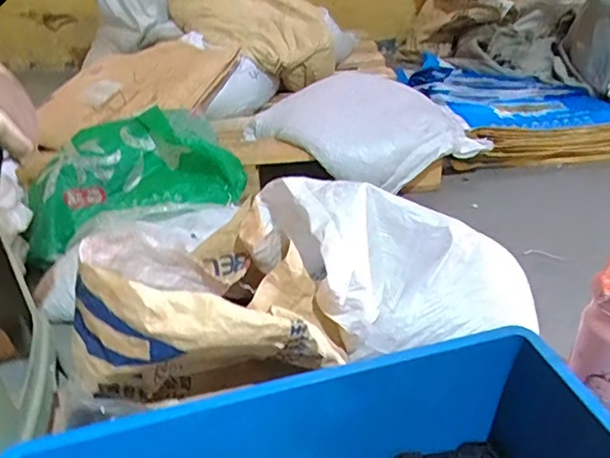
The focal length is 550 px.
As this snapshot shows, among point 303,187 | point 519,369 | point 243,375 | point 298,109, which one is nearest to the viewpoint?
point 519,369

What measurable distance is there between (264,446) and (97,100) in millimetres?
1063

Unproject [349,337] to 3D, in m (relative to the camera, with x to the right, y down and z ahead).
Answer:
(0.066, 0.160, 0.807)

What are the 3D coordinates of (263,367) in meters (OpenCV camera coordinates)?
(-0.057, 0.192, 0.760)

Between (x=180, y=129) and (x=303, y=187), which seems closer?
(x=303, y=187)

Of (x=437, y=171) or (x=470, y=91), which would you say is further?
(x=470, y=91)

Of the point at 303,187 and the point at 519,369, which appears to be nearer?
the point at 519,369

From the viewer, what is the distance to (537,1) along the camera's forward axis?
82.86 inches

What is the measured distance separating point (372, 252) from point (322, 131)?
0.51 meters

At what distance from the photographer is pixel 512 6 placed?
216.1 centimetres

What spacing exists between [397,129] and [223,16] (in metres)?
0.74

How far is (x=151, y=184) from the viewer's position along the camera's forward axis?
3.890ft

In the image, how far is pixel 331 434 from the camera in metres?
0.67

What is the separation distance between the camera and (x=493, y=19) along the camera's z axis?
2.15 m

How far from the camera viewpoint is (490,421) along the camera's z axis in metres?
0.69

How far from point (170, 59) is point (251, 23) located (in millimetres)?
289

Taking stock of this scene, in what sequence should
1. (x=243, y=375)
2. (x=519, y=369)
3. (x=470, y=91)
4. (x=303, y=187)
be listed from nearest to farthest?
(x=519, y=369), (x=243, y=375), (x=303, y=187), (x=470, y=91)

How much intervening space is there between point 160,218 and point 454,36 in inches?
63.72

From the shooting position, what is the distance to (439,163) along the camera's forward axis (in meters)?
1.31

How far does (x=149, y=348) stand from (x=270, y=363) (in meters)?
0.20

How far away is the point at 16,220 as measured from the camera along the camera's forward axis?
1.08m

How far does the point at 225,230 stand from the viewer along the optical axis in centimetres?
72.2

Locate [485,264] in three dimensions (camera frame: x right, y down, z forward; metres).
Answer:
(0.274, 0.054, 0.835)
